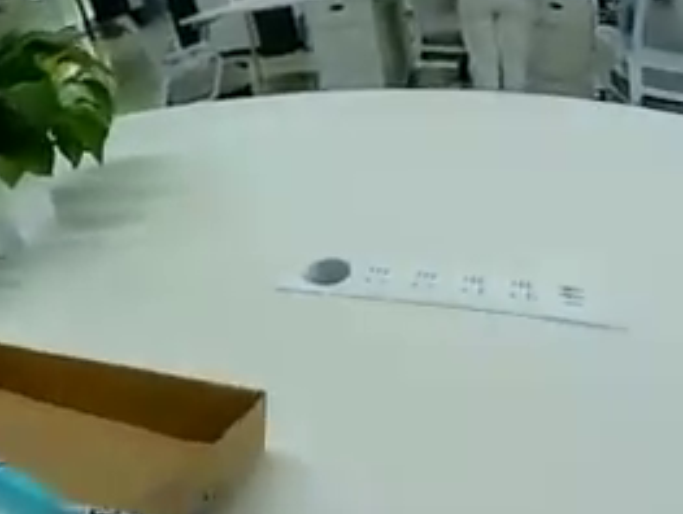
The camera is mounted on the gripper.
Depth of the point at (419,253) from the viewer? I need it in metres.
0.501 m from the camera.

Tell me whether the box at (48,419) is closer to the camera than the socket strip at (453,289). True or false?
true

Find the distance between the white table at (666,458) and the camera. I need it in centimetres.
The white table at (666,458) sits about 29.0 cm away.

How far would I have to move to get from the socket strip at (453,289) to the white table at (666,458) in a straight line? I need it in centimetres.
Roughly 22.0 cm.

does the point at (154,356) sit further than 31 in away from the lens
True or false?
false

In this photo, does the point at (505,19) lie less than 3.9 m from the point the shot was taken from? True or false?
true

